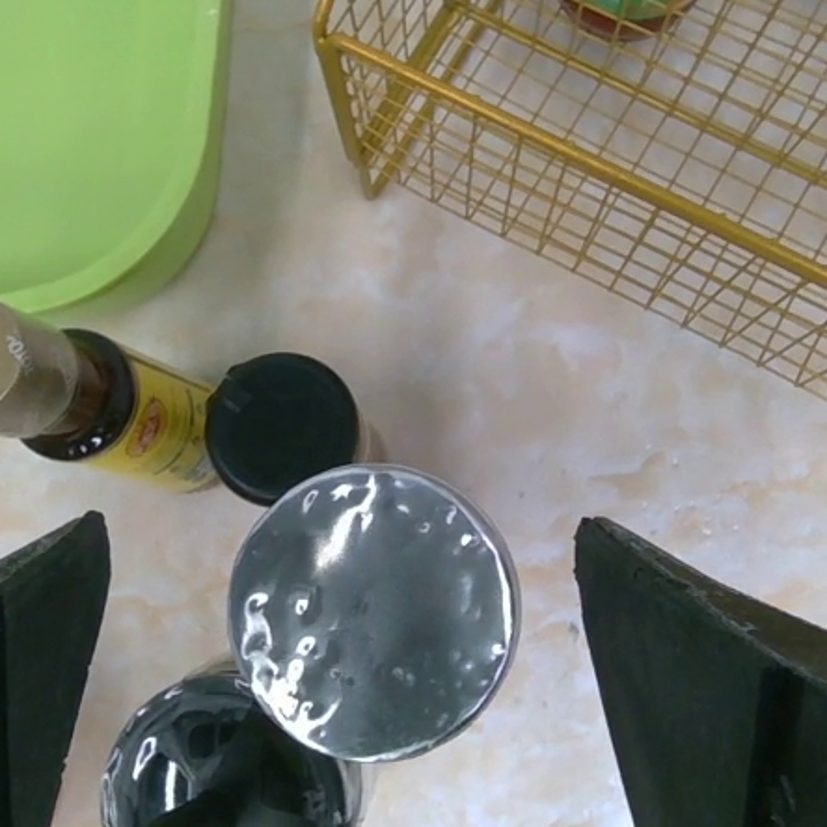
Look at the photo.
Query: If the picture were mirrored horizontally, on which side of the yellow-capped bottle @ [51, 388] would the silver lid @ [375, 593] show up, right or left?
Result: Left
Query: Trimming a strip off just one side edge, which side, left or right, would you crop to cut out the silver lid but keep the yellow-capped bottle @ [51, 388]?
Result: Right
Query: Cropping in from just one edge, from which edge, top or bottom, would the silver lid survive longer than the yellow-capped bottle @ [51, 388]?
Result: Top
